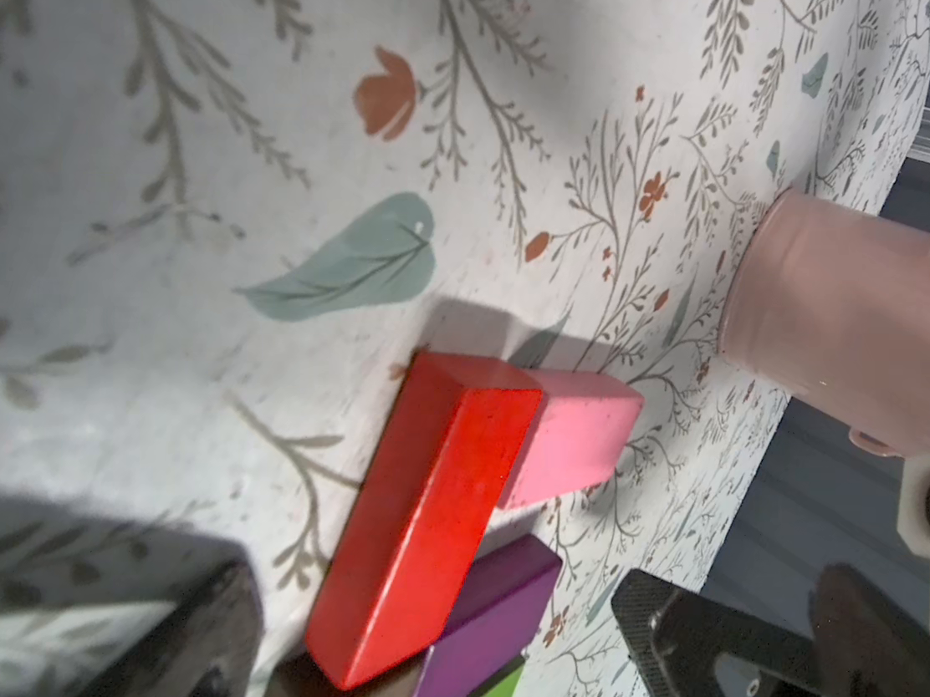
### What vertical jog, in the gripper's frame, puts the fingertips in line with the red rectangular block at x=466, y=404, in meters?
0.022 up

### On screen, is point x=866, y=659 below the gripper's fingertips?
yes

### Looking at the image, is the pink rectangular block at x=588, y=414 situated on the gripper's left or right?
right

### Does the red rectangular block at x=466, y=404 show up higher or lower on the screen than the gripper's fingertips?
higher

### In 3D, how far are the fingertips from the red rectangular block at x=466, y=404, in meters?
0.032

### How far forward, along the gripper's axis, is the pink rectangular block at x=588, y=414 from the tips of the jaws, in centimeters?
5.1

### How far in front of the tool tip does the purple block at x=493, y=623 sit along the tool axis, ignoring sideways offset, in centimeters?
3.1

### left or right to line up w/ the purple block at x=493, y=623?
left

